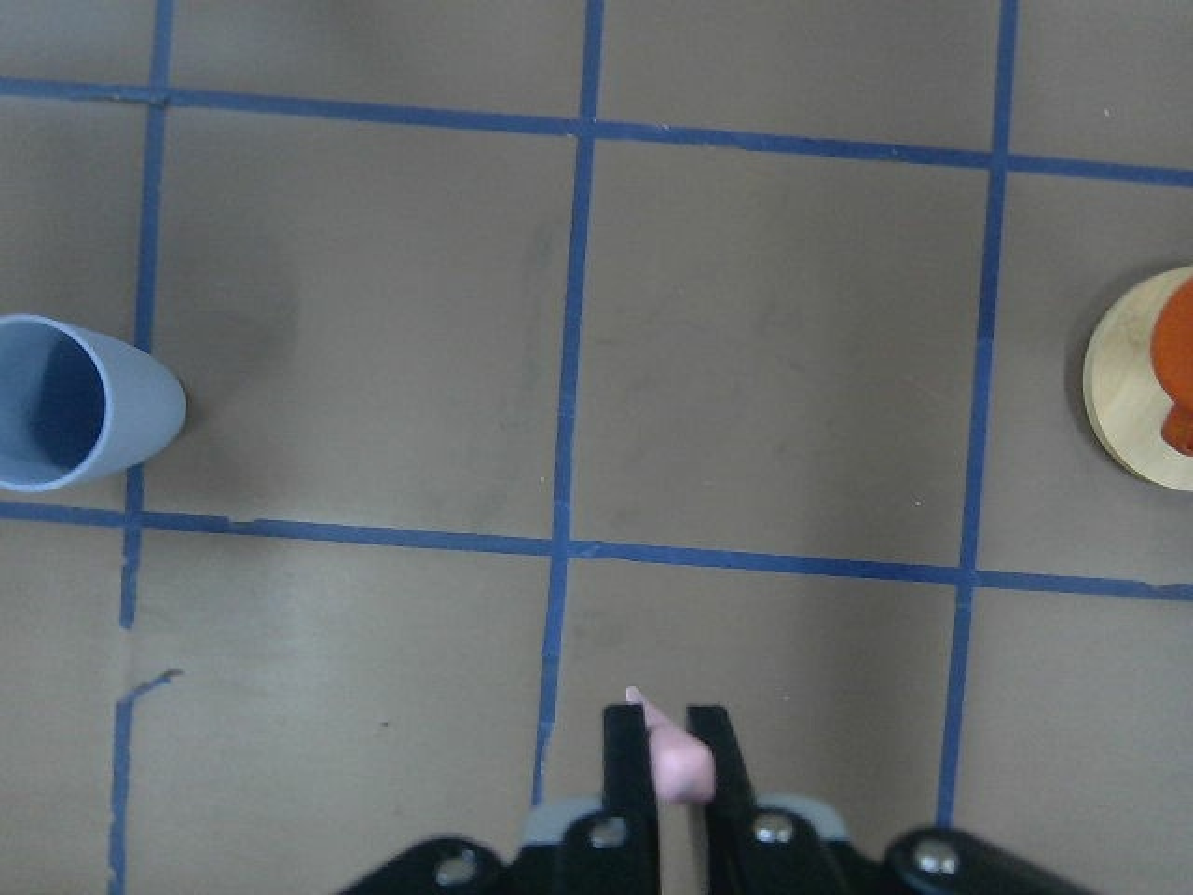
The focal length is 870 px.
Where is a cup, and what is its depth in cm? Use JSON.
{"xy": [88, 405], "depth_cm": 48.8}
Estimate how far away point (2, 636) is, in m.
0.502
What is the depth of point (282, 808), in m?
0.508
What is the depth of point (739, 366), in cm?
50.0
